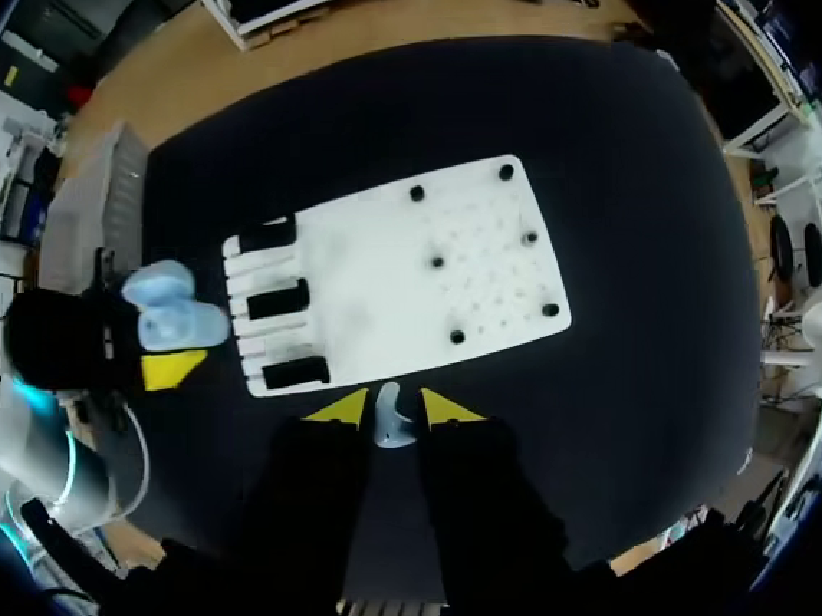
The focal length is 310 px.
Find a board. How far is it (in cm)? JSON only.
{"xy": [400, 279], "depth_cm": 24.9}
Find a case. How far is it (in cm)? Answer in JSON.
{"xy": [170, 315], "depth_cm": 11.2}
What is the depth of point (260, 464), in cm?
24.8
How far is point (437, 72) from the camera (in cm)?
27.2
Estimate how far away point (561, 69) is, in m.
0.259
